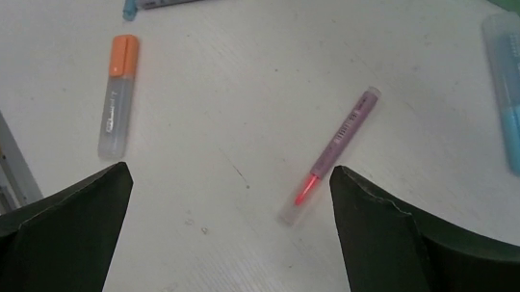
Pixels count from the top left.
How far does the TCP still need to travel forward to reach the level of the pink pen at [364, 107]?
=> 112 millimetres forward.
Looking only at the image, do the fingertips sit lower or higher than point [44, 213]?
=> The fingertips are higher in the image.
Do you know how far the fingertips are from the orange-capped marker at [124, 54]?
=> Something like 239 millimetres.
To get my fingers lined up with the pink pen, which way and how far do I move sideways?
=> Roughly 94 millimetres right.
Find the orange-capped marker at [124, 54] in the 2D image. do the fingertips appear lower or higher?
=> The fingertips are lower in the 2D image.
